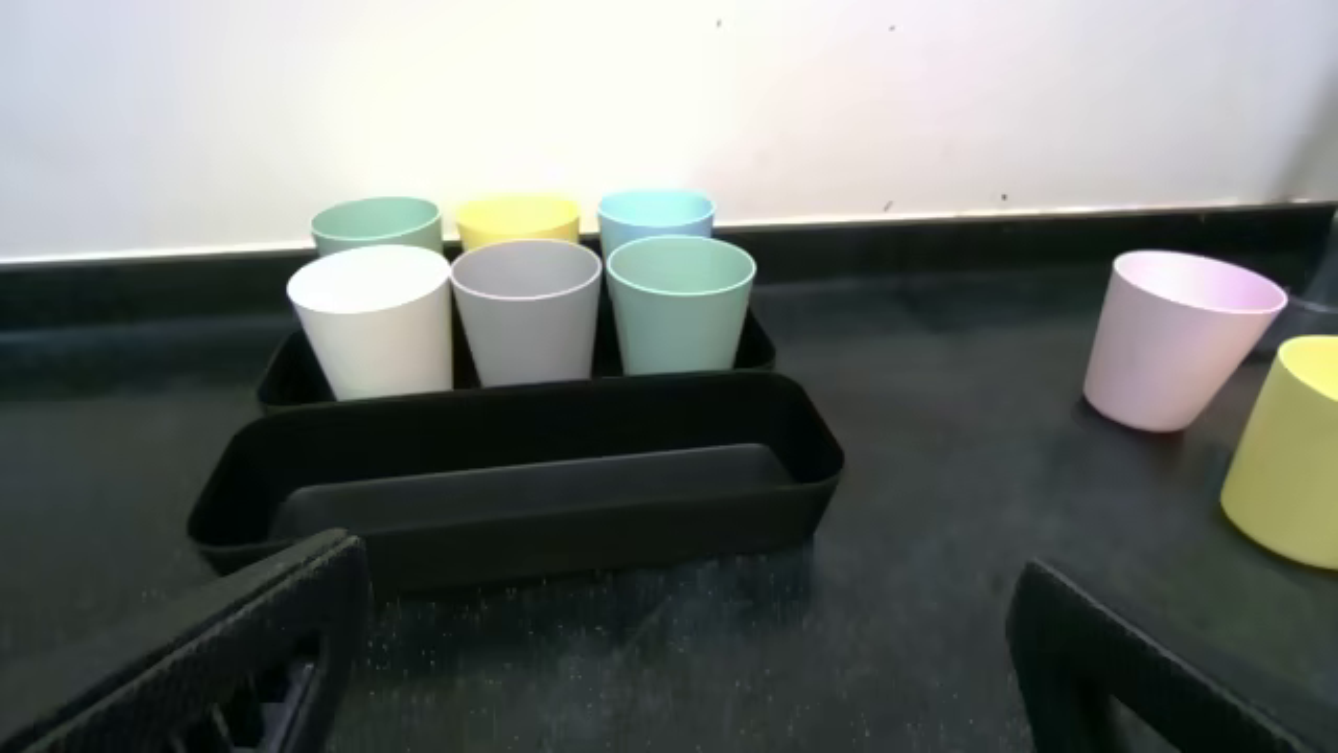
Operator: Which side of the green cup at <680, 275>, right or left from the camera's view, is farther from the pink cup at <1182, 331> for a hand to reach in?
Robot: left
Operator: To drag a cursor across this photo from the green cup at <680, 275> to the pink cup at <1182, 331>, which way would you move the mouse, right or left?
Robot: right
